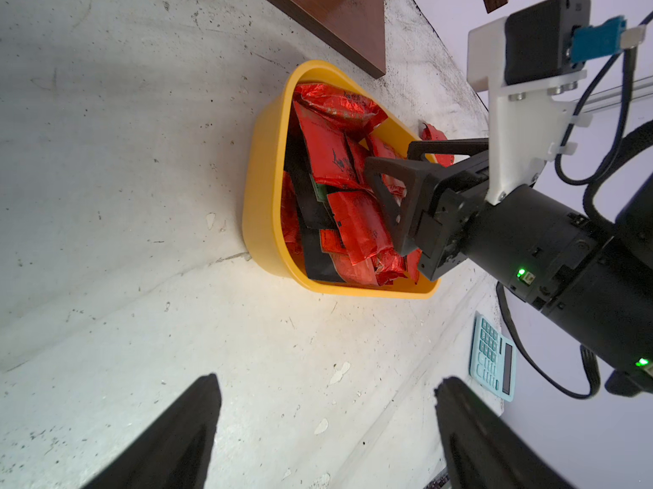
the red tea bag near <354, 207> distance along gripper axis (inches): 6
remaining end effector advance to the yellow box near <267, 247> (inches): 4
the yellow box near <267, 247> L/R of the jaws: left
